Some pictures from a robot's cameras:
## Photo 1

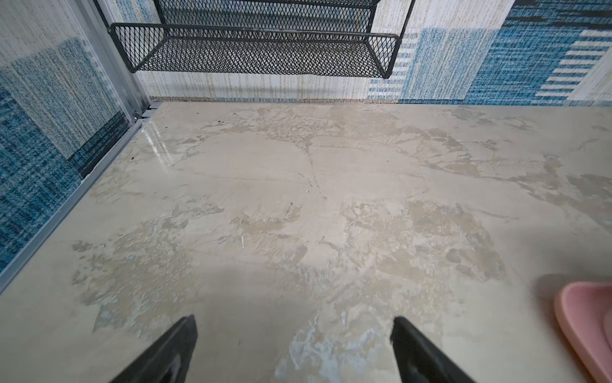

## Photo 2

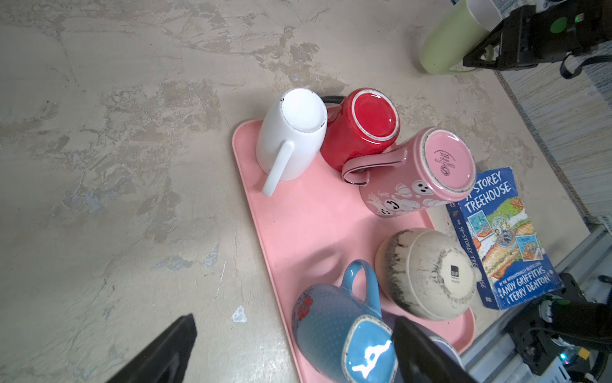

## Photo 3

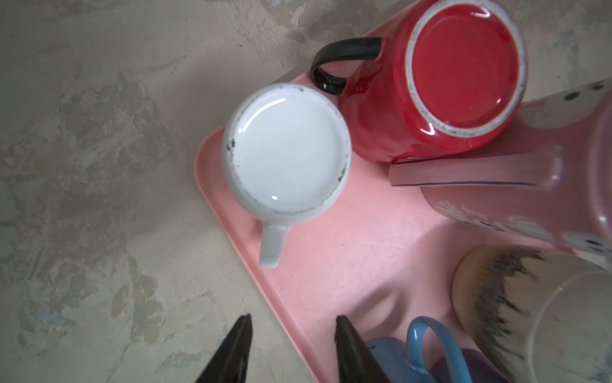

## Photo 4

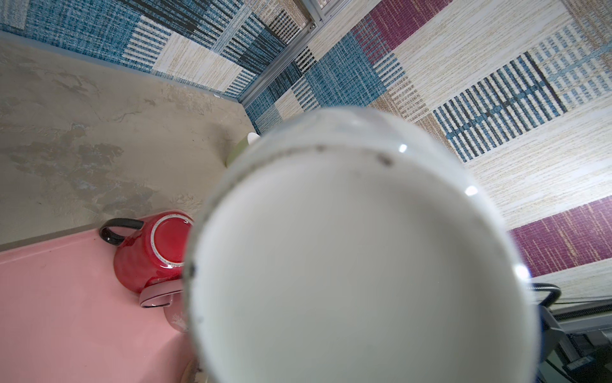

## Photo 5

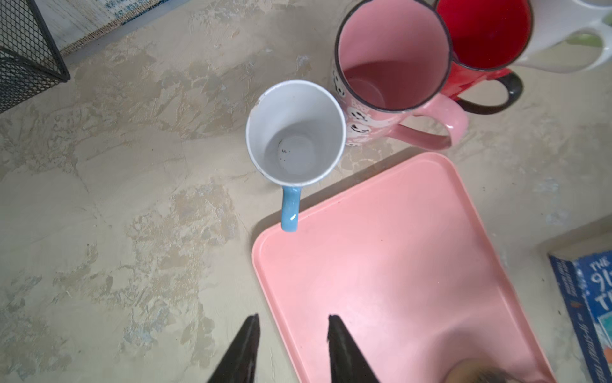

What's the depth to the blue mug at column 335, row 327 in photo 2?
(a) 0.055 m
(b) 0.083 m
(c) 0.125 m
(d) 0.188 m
(d)
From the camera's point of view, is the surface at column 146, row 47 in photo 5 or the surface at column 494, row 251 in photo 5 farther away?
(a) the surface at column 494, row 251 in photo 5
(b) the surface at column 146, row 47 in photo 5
(b)
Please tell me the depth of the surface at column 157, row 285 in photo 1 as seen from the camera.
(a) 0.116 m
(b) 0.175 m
(b)
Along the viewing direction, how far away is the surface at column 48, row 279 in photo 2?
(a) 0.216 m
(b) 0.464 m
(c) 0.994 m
(a)
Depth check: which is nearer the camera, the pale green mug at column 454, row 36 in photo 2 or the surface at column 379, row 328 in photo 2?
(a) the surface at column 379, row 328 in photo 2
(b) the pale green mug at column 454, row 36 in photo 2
(a)
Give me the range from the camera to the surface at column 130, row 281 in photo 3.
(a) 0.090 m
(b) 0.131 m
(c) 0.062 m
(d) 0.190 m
(d)
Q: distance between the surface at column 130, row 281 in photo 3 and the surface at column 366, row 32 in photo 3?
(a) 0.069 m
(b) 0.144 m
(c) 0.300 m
(c)
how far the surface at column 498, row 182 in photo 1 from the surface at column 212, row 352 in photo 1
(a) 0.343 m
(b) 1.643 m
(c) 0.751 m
(a)
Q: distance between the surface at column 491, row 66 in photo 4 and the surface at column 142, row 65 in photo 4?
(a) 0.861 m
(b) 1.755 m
(a)
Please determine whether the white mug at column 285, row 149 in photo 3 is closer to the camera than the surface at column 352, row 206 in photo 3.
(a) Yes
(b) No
(a)
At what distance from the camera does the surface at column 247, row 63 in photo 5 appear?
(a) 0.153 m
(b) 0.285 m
(b)
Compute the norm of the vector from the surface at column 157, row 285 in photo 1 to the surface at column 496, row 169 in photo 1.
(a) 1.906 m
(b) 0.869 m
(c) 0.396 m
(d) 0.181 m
(c)
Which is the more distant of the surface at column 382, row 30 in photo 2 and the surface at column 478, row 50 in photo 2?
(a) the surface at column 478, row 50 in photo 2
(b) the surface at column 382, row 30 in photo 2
(b)
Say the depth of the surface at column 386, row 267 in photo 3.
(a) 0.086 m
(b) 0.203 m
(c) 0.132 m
(b)
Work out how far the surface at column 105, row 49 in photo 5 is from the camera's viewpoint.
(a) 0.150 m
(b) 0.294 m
(b)
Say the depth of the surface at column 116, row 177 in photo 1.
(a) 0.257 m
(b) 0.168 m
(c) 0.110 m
(a)
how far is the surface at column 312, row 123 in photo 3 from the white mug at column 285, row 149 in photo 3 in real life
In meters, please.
0.015 m
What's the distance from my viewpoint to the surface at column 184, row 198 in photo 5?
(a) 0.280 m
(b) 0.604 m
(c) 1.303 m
(a)
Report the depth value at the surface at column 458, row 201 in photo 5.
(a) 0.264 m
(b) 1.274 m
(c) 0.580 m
(a)
